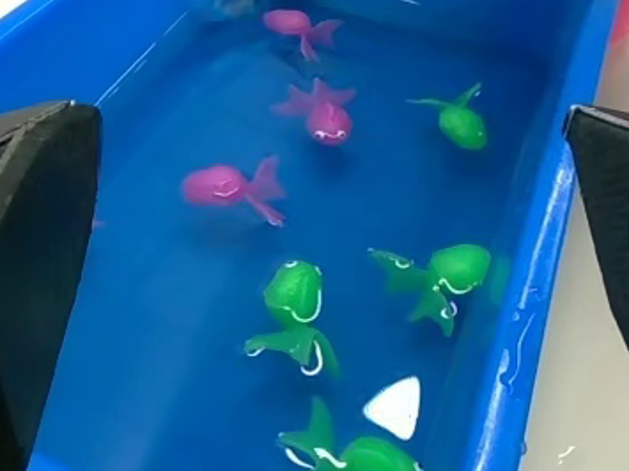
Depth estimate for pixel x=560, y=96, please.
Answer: around 22.4 centimetres
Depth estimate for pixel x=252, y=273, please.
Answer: around 24.4 centimetres
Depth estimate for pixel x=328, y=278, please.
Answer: around 24.3 centimetres
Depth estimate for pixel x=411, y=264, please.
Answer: around 24.1 centimetres
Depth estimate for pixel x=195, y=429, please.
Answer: around 20.6 centimetres
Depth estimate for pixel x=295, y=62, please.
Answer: around 32.9 centimetres
